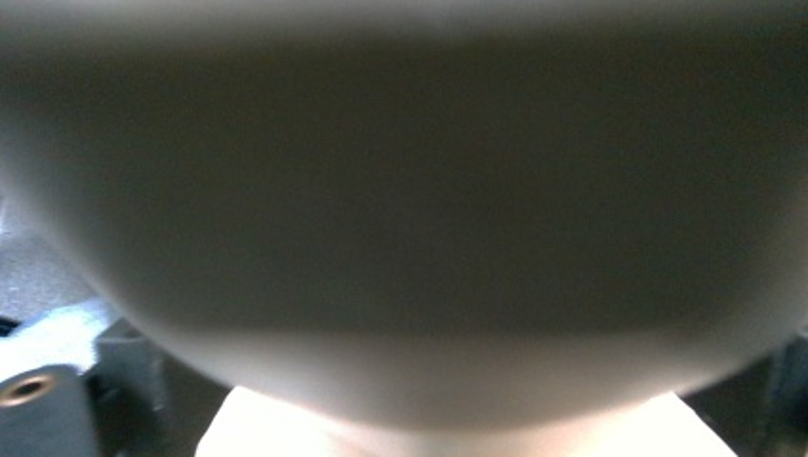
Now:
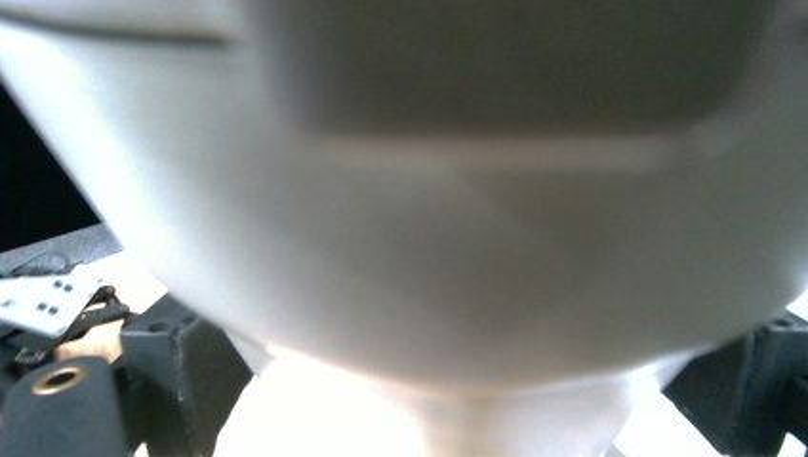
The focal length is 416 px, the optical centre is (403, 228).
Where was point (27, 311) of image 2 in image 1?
out of view
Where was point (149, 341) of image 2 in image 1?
moved
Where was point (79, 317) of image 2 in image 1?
out of view
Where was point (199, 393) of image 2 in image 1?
on the gripper
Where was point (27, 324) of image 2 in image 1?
out of view
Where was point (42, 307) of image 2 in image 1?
out of view
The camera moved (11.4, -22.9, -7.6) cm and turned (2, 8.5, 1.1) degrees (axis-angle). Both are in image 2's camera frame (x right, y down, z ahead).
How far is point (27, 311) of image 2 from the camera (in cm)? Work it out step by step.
In image 1: out of view, so can't triangulate
Depth by eye: about 29.8 cm
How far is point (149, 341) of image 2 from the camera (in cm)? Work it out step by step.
In image 1: it moved, so can't triangulate
Depth by eye: about 6.6 cm
